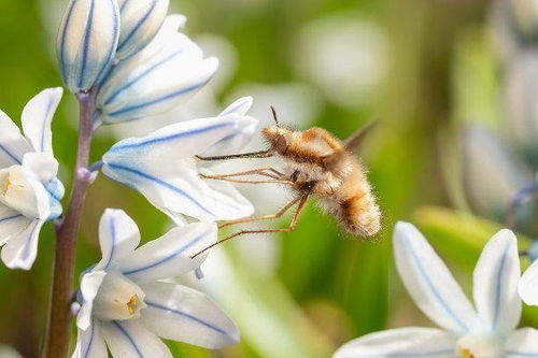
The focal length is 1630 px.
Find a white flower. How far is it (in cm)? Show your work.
Position in the image: (144, 294)
Endpoints: (82, 294), (224, 313)
Apparent size = √((224 - 82)² + (313 - 294)²) = 143 px
Physical size ≈ 1.2 cm
Distance = focal length · physical size / apparent size = 1630 · 1.2 / 143 = 13.7 cm
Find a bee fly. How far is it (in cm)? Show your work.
Position in the image: (312, 179)
Endpoints: (198, 157), (374, 196)
Apparent size = √((374 - 198)² + (196 - 157)²) = 180 px
Physical size ≈ 1.5 cm
Distance = focal length · physical size / apparent size = 1630 · 1.5 / 180 = 13.6 cm
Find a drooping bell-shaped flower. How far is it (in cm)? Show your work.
Position in the image: (181, 167)
Endpoints: (107, 175), (249, 140)
Apparent size = √((249 - 107)² + (175 - 140)²) = 146 px
Physical size ≈ 1.2 cm
Distance = focal length · physical size / apparent size = 1630 · 1.2 / 146 = 13.4 cm
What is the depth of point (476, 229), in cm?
17.5
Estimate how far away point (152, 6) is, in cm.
13.7
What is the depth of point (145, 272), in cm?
13.3
